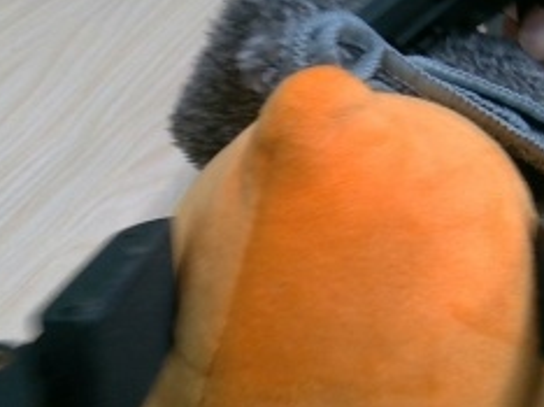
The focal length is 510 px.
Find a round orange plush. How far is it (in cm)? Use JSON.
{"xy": [359, 380], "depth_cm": 7.2}
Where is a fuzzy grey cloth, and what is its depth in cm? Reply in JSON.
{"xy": [287, 29], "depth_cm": 12.9}
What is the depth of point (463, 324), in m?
0.077
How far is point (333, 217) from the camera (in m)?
0.079
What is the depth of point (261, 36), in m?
0.131
